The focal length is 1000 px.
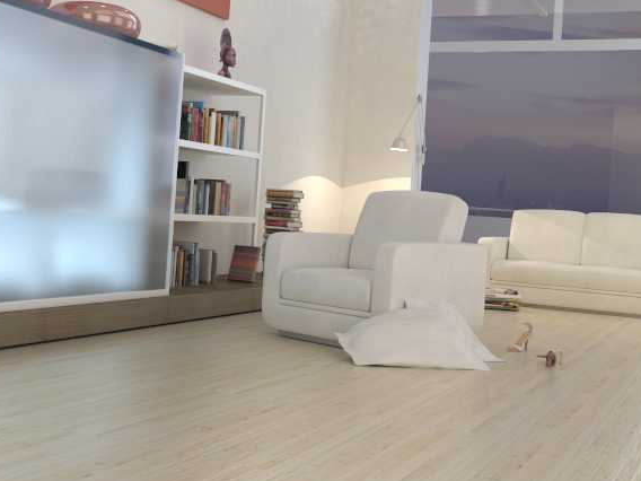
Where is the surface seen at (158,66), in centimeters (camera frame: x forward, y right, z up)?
(543, -89, 96)

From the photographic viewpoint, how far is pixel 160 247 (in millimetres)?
5604

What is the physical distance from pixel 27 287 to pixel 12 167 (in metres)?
0.57

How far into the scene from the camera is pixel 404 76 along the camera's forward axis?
32.1ft

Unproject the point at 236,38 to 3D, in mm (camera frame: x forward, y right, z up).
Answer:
(7713, -654, 1570)

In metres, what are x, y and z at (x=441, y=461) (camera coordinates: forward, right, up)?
(3.00, 0.35, -0.64)

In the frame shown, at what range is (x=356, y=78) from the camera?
9.96 metres

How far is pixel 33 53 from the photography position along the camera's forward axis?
175 inches

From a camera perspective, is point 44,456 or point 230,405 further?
point 230,405

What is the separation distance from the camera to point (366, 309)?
16.9 ft

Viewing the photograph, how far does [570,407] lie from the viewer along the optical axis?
160 inches

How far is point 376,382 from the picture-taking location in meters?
4.30

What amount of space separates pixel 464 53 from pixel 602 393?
12958mm

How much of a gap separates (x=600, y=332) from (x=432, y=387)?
10.4 feet

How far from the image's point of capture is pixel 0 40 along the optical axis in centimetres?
422

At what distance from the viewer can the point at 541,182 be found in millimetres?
17355

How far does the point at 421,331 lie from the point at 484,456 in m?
1.81

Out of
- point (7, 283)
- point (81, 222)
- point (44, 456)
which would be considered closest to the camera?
point (44, 456)

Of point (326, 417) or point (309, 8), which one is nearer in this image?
point (326, 417)

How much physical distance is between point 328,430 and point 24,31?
7.63 feet

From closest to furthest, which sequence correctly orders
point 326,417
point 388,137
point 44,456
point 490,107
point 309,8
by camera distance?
1. point 44,456
2. point 326,417
3. point 309,8
4. point 388,137
5. point 490,107

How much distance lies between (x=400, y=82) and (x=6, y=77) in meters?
5.97

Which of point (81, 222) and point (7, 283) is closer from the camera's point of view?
point (7, 283)
